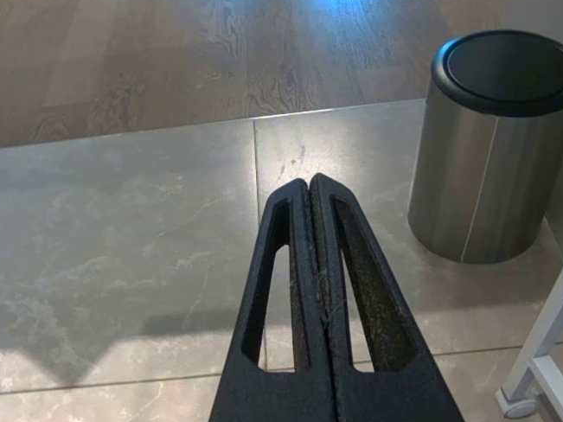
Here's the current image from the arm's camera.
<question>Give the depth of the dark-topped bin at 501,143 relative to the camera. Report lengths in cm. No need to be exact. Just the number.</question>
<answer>75</answer>
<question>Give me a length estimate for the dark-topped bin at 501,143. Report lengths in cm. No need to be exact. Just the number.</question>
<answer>37</answer>
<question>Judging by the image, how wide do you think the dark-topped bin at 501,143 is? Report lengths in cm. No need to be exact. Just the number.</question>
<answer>21</answer>
